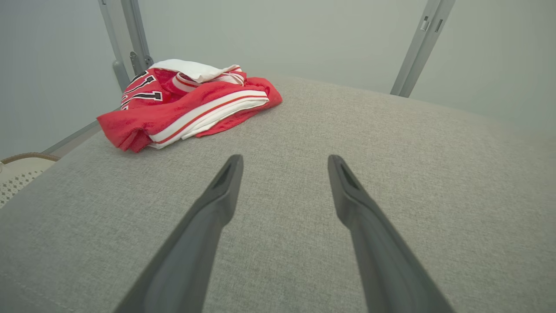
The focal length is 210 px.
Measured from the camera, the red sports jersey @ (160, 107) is 24.5 centimeters away.
